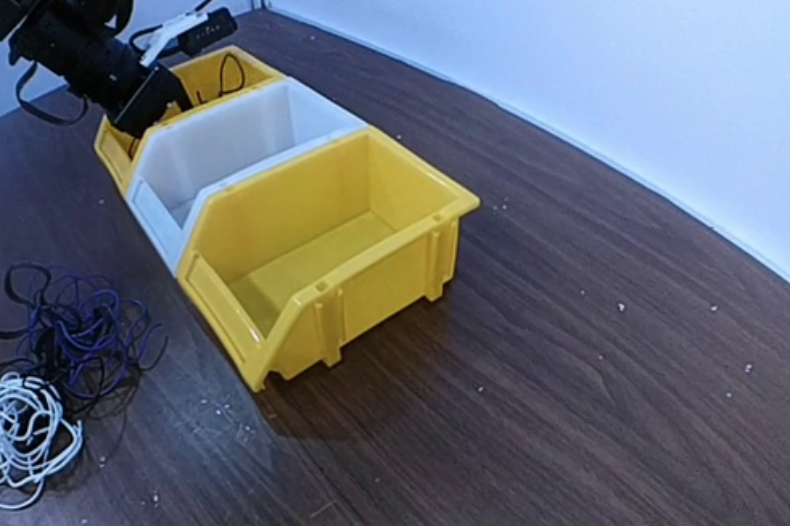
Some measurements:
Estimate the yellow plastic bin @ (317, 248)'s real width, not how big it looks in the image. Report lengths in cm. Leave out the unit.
13.0
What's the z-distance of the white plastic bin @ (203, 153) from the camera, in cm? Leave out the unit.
45.8
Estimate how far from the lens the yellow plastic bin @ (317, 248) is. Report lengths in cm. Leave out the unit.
42.8
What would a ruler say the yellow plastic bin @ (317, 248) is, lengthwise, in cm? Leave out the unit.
18.3
